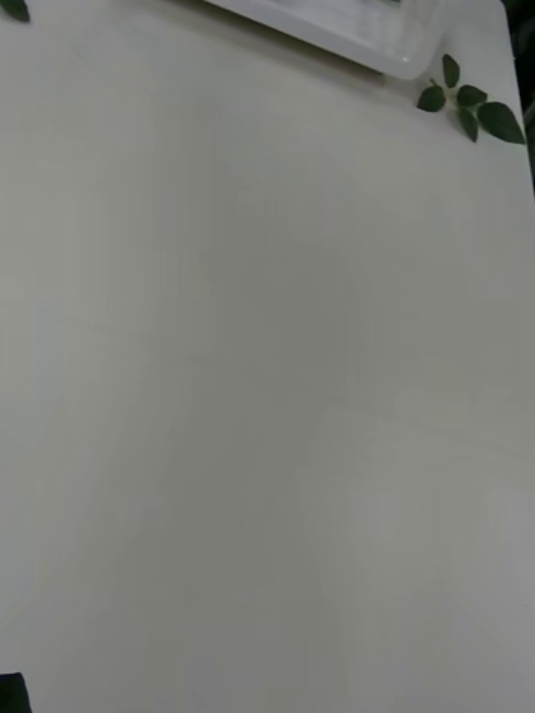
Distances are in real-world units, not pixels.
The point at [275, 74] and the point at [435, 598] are 21.7 inches apart.
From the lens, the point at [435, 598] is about 14.8 inches away.
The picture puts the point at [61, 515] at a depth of 13.5 inches.
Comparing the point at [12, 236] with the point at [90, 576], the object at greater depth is the point at [12, 236].
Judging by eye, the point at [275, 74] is 25.9 inches from the camera.
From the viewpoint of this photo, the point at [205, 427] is 15.8 inches away.
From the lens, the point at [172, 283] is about 18.1 inches away.
